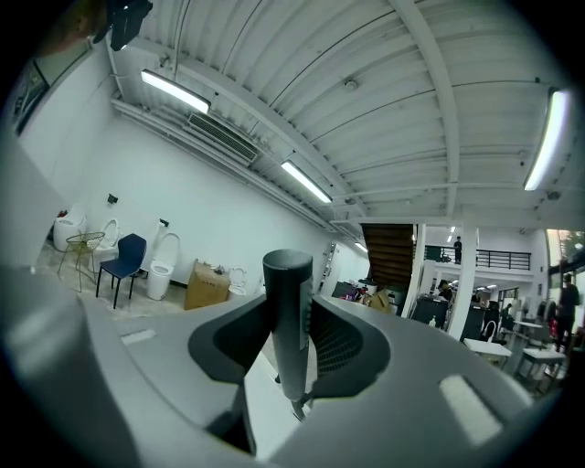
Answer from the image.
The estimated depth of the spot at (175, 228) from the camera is 2.2 meters.
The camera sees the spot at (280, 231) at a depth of 3.6 meters.
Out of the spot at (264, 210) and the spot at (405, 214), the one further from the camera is the spot at (264, 210).
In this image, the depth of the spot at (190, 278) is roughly 2.1 meters.
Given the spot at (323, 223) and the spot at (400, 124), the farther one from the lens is the spot at (323, 223).
